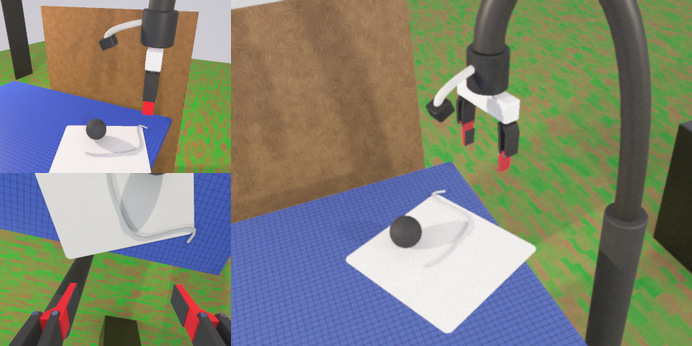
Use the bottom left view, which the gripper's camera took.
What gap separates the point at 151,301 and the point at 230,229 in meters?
1.229

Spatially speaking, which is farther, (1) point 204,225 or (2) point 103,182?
(1) point 204,225

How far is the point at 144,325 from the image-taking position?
157.2cm

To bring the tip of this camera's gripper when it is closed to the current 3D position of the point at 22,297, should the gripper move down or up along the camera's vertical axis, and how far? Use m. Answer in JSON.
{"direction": "down", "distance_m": 0.318}

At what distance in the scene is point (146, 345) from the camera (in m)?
1.692

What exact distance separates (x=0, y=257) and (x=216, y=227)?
1.495m

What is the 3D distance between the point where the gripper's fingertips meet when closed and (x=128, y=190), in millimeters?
211

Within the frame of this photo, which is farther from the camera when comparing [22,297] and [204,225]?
[22,297]

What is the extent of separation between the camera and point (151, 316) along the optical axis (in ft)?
5.012

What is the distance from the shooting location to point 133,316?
1.525m

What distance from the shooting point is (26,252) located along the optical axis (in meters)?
1.235

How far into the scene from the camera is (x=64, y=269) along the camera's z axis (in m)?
1.303

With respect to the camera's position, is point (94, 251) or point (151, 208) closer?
point (151, 208)

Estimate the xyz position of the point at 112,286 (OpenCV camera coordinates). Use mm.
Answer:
(-28, 244, 1376)

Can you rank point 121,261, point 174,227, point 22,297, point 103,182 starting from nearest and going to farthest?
point 103,182 → point 174,227 → point 121,261 → point 22,297

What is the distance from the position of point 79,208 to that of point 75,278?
337 mm

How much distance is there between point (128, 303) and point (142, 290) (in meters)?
0.188

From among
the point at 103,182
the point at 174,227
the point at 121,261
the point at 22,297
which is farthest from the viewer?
the point at 22,297

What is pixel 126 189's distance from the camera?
0.287m

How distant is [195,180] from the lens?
28.5 cm

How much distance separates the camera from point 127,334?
4.443 ft

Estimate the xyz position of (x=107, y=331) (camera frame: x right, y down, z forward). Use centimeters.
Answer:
(-6.6, 64.0, 133.8)

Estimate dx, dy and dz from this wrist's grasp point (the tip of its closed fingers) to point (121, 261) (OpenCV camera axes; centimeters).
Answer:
(4.0, -2.2, 111.7)

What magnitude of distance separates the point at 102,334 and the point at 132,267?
0.709 meters

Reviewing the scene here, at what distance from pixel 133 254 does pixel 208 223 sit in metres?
0.169

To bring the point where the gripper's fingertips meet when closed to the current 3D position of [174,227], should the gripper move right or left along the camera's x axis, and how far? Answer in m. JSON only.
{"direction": "right", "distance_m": 0.114}

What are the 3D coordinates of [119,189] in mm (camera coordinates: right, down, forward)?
(9, -134, 287)
